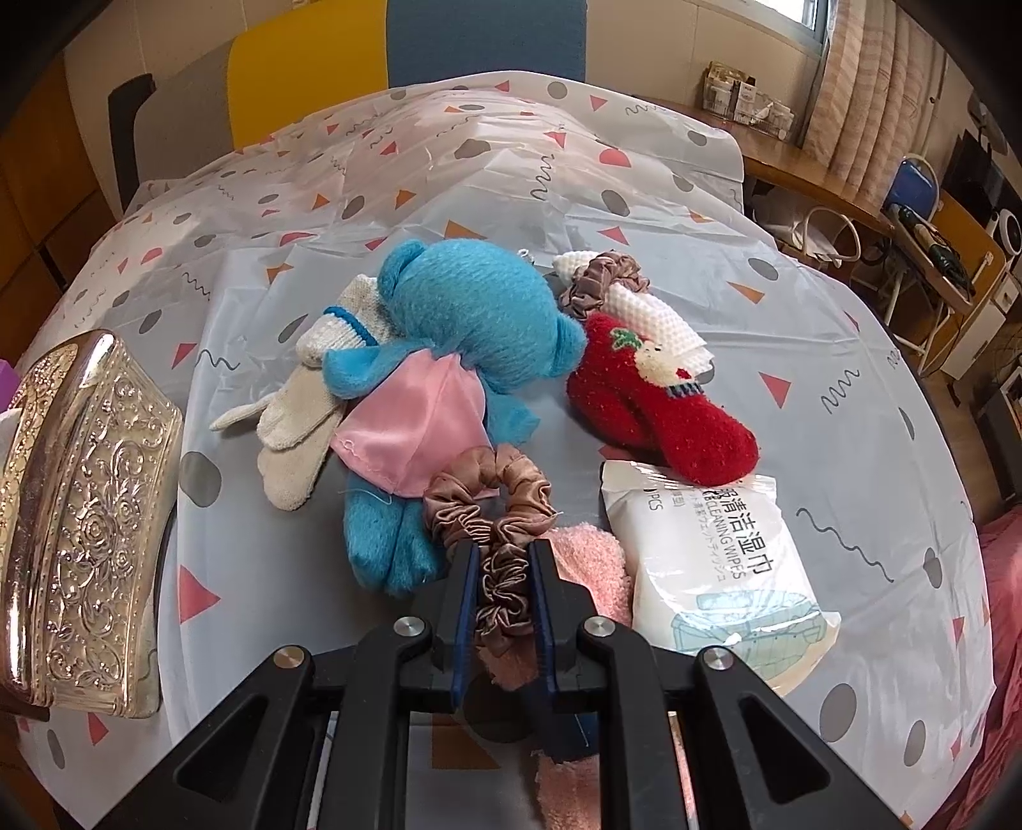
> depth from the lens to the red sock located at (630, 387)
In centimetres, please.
15.5 centimetres.
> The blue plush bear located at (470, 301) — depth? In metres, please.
0.142 metres.
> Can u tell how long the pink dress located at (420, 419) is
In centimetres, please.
5.8 centimetres.
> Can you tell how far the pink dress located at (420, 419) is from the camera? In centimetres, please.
14.1 centimetres.
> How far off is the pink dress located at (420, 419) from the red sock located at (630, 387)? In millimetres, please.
85 millimetres.
